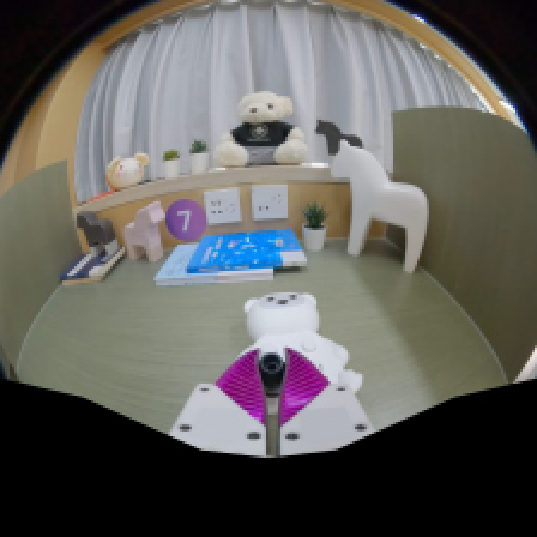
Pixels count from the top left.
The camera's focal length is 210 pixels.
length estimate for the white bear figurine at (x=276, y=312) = 8.0 cm
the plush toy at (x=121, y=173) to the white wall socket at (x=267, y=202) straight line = 46.5 cm
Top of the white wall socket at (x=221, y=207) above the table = 14.3 cm
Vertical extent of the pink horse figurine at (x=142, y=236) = 13.3 cm
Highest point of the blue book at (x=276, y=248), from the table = 3.2 cm
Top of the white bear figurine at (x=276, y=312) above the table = 6.6 cm
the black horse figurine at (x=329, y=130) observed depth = 48.2 cm
